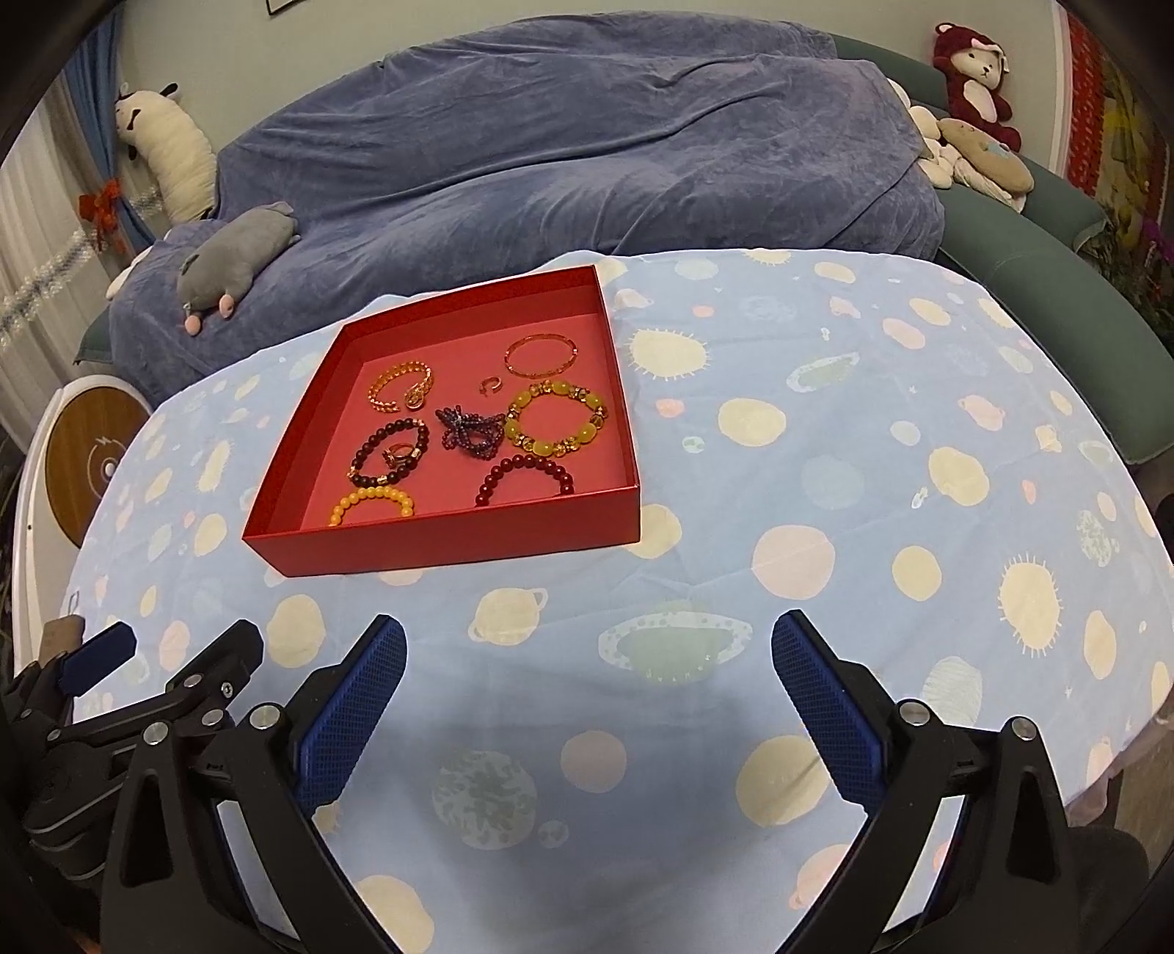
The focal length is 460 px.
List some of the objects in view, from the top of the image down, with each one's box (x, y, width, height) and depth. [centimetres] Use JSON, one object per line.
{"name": "red box", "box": [243, 266, 397, 311], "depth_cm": 38.8}
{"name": "gold bangle", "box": [368, 361, 66, 52], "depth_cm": 34.3}
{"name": "gold bangle", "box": [504, 379, 104, 78], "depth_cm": 29.9}
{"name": "black bead bracelet", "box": [436, 405, 70, 55], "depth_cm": 30.7}
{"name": "black bead bracelet", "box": [347, 418, 82, 70], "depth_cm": 29.4}
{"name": "dark red bead bracelet", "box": [475, 454, 99, 52], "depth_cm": 28.4}

